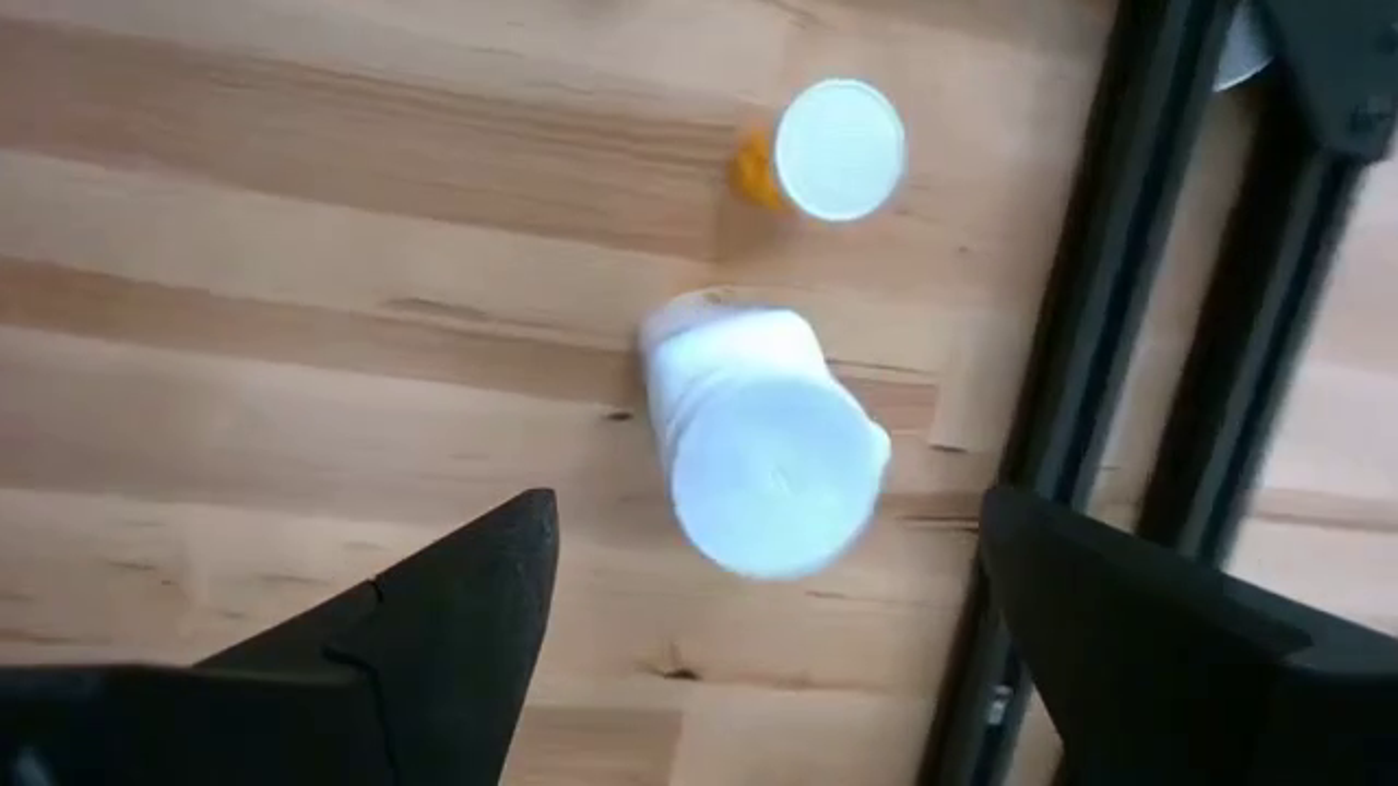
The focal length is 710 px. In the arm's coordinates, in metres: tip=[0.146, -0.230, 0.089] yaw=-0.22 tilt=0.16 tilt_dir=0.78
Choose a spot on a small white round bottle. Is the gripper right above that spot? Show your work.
Small white round bottle: pixel (763, 446)
Going straight down, the gripper lands at: (764, 479)
Gap right in the image ≈ 0.000 m
Gap up in the image ≈ 0.005 m
Image right, in the arm's axes = (cos(yaw), sin(yaw)) = (cos(-0.22), sin(-0.22)) = (0.976, -0.218)
Image up, in the arm's axes = (-sin(yaw), cos(yaw)) = (0.218, 0.976)
Move = gap right × image right + gap up × image up = 0.000 × (0.976, -0.218) + 0.005 × (0.218, 0.976) = (0.001, 0.005) m
Target = tip + move = (0.146, -0.230) + (0.001, 0.005) = (0.147, -0.225) m
Length of the move = √(0.001² + 0.005²) = 0.005 m
Lined up (within 0.02 m)? 0.005 < 0.02, so yes
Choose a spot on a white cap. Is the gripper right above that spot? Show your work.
White cap: pixel (826, 153)
Going straight down, the gripper lands at: (764, 479)
Gap right in the image ≈ 0.015 m
Gap up in the image ≈ 0.057 m
Image right, in the arm's axes = (cos(yaw), sin(yaw)) = (cos(-0.22), sin(-0.22)) = (0.976, -0.218)
Image up, in the arm's axes = (-sin(yaw), cos(yaw)) = (0.218, 0.976)
Move = gap right × image right + gap up × image up = 0.015 × (0.976, -0.218) + 0.057 × (0.218, 0.976) = (0.027, 0.052) m
Target = tip + move = (0.146, -0.230) + (0.027, 0.052) = (0.173, -0.178) m
Length of the move = √(0.027² + 0.052²) = 0.059 m
Lined up (within 0.02 m)? 0.059 ≥ 0.02, so no
